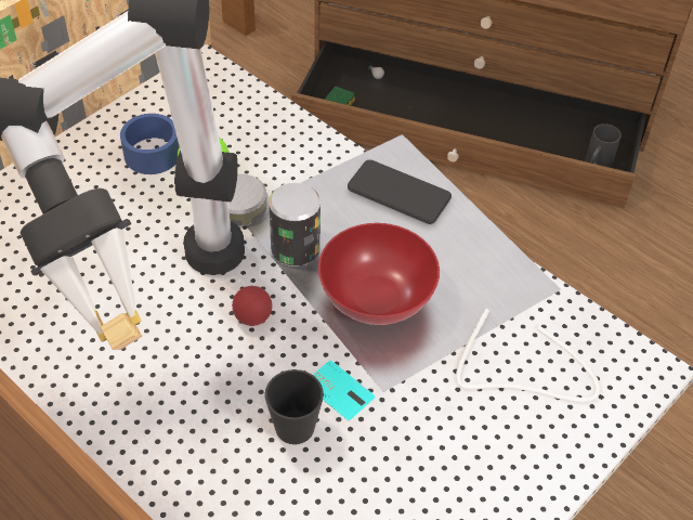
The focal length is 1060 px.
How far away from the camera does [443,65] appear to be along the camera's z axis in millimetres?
2707

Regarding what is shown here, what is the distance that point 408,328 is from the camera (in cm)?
150.2

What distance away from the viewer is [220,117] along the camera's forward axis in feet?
5.82

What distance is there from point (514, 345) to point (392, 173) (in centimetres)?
36.2

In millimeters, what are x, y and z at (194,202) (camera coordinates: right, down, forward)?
(-212, -81, 1469)

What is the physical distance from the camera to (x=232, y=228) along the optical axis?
1.57 meters

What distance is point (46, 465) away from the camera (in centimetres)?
116.5

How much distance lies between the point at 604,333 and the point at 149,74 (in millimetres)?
884

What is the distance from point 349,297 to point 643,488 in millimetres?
920

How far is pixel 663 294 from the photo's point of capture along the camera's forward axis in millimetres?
2430

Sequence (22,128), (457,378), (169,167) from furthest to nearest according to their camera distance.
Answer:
(169,167), (457,378), (22,128)

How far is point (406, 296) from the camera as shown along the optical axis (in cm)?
153.2

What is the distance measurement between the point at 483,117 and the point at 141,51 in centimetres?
174.1

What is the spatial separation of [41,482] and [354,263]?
1.803 ft

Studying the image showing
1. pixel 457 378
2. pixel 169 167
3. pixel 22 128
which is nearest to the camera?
pixel 22 128

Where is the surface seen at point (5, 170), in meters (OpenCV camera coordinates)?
(-0.546, -0.143, 1.681)

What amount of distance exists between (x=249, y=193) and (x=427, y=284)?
0.31 meters

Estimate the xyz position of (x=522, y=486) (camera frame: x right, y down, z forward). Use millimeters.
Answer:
(224, 289, 1349)

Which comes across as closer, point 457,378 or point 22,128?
point 22,128

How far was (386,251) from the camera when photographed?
1.56 meters

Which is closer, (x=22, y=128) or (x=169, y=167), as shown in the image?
(x=22, y=128)

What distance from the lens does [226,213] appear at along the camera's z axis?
150.0 centimetres
